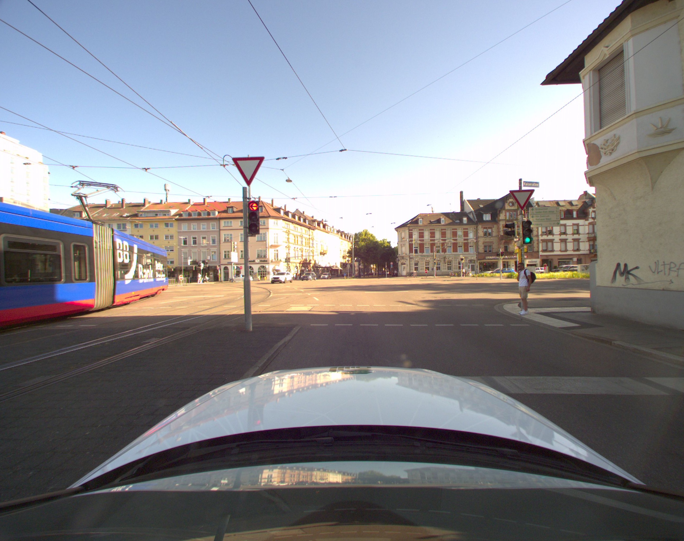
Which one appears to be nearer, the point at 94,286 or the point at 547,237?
the point at 94,286

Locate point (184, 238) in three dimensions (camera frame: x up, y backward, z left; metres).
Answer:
(5.83, -49.41, 31.38)

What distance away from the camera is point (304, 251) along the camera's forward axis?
232 ft

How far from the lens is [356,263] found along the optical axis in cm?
6534

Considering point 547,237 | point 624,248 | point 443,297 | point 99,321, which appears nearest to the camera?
point 624,248

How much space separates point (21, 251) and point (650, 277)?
52.1 feet

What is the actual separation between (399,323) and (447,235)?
55.4 m

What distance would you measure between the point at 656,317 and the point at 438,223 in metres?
54.3

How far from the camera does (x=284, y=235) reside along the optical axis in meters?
61.1

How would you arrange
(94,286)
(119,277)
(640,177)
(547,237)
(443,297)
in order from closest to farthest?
1. (640,177)
2. (94,286)
3. (119,277)
4. (443,297)
5. (547,237)

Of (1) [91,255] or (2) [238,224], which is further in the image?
(2) [238,224]

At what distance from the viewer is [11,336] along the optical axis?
6.14m

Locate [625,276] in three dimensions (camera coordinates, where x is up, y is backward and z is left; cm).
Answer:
(-19, -677, -738)

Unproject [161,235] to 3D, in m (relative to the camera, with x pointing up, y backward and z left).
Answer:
(7.58, -58.48, 42.24)

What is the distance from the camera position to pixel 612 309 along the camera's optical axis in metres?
7.07

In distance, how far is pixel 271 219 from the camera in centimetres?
5824

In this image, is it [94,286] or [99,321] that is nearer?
[99,321]

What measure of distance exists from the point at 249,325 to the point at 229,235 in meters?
58.2

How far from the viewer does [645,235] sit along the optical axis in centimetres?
632

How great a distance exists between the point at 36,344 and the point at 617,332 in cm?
1234

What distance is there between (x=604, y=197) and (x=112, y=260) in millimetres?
16678

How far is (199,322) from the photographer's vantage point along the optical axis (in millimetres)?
7482

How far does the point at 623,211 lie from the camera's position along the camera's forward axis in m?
6.79
